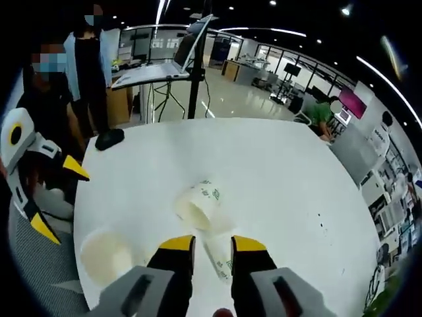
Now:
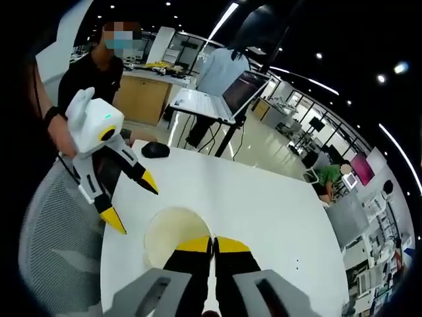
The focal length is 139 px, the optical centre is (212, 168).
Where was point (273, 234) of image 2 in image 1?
[279, 189]
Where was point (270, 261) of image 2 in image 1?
[285, 227]
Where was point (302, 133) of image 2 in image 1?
[281, 82]
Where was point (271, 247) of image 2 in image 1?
[282, 207]
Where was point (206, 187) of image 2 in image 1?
[172, 155]
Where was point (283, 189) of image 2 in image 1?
[275, 134]
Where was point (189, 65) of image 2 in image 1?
[146, 54]
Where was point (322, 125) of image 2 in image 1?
[298, 69]
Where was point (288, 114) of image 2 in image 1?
[260, 68]
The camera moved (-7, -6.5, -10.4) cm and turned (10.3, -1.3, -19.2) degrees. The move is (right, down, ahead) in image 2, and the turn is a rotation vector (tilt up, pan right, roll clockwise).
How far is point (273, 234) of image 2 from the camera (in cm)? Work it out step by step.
Same point in image 1: (279, 189)
Lens distortion: too large to triangulate
Depth by eye ≈ 42.3 cm
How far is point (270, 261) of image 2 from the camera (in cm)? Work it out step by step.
Same point in image 1: (285, 227)
Lens distortion: too large to triangulate
Depth by eye ≈ 33.8 cm
